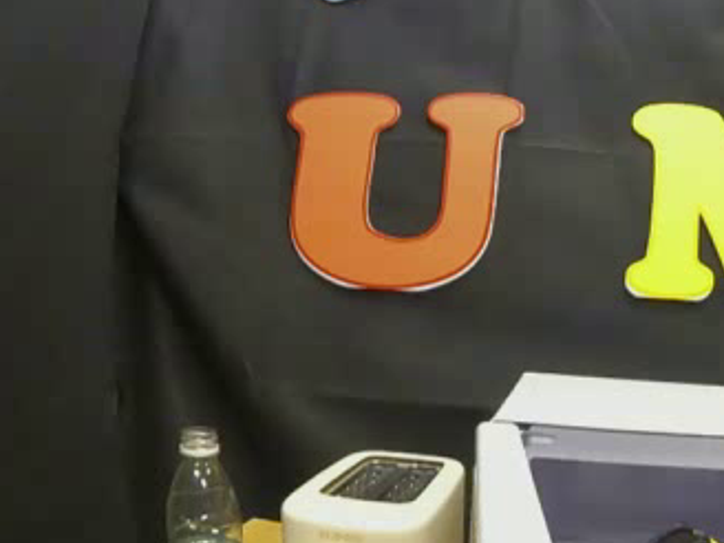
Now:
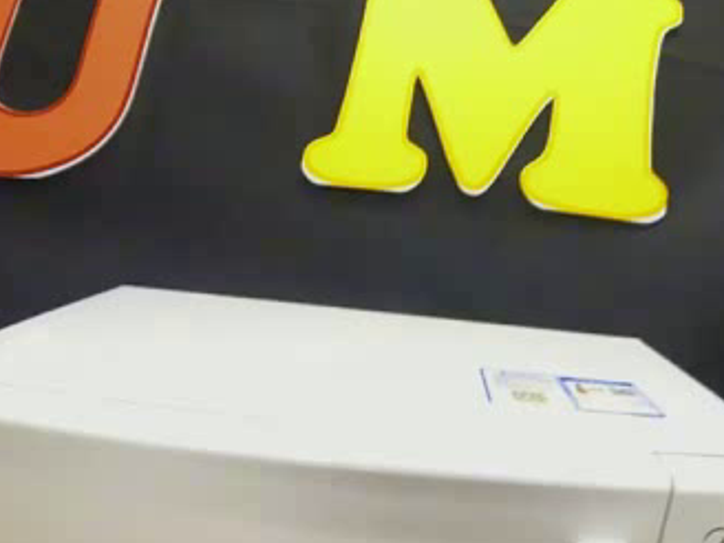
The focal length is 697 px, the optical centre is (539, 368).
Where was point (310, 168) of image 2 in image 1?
[631, 285]
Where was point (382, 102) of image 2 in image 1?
[677, 234]
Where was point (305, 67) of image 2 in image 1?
[616, 207]
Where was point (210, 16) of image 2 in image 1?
[535, 164]
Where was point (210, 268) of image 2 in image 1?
[564, 356]
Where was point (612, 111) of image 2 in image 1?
out of view
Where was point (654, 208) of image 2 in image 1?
out of view
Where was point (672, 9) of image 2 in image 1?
out of view
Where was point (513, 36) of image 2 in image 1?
out of view
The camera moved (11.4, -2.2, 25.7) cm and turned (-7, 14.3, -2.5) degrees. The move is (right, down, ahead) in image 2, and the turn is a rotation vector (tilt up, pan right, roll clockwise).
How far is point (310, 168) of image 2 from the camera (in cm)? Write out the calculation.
Match in image 1: (631, 285)
Lens distortion: too large to triangulate
Estimated depth ≈ 56.8 cm
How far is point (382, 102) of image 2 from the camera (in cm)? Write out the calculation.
Match in image 1: (677, 234)
Lens distortion: too large to triangulate
Estimated depth ≈ 57.1 cm
